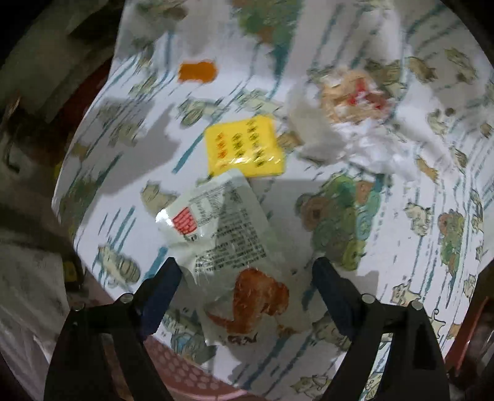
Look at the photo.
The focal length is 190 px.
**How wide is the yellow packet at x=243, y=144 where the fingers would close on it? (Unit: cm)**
Approx. 5.7 centimetres

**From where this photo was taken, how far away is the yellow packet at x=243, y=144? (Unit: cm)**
Approx. 14.0 centimetres

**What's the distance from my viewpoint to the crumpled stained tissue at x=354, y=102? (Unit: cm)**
Approx. 10.0 centimetres

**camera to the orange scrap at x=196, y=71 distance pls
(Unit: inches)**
Approx. 6.6 inches

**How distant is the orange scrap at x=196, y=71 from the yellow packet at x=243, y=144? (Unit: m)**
Approx. 0.120 metres

